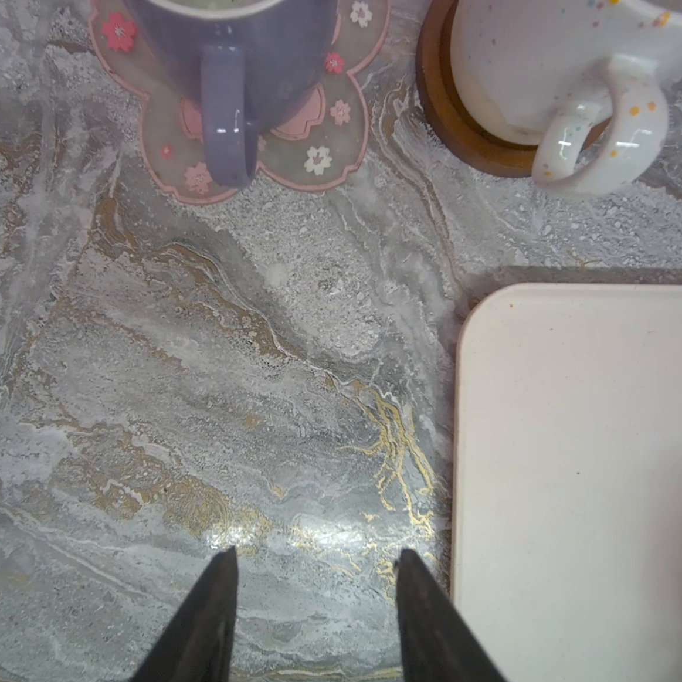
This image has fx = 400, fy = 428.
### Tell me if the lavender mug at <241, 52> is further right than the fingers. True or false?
False

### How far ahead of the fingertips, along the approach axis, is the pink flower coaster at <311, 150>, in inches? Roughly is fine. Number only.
7

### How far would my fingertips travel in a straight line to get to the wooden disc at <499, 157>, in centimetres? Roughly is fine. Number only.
20

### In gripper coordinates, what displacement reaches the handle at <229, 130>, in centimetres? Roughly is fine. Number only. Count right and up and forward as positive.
-3, 9, 10

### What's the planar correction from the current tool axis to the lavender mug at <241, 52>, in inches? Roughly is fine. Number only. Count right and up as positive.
-1, 4

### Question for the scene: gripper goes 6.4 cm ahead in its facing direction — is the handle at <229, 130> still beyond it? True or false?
True

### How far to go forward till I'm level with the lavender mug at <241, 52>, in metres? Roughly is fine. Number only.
0.10

